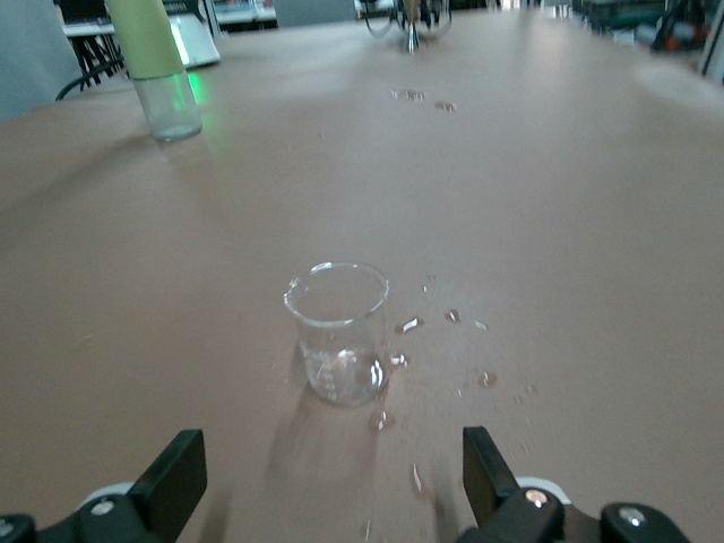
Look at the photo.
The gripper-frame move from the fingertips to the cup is 0.6 centimetres right, 2.2 centimetres up and 13.6 centimetres forward.
